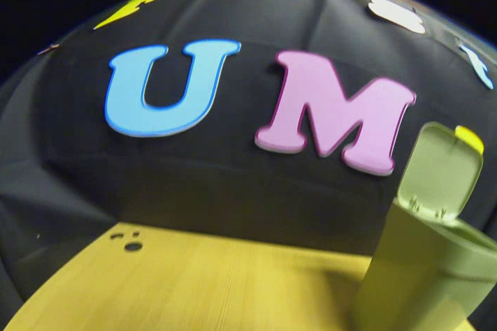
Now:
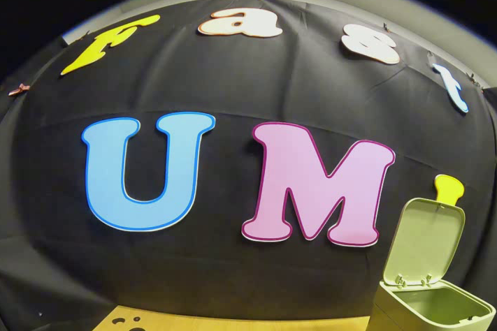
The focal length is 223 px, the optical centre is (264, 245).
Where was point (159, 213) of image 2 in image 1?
[174, 118]
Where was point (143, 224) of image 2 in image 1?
[156, 128]
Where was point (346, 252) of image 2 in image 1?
[359, 176]
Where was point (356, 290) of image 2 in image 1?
[366, 222]
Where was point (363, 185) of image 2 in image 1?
[382, 115]
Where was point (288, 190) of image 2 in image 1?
[306, 105]
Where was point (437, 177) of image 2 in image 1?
[458, 128]
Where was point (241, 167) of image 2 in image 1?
[261, 84]
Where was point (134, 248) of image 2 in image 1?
[144, 157]
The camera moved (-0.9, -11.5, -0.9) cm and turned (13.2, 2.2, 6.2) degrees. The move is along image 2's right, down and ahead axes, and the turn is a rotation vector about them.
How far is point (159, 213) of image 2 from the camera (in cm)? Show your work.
Same point in image 1: (174, 118)
Lens distortion: too large to triangulate
Estimated depth ≈ 46.3 cm
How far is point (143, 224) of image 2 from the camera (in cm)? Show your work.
Same point in image 1: (156, 128)
Lens distortion: too large to triangulate
Estimated depth ≈ 46.9 cm
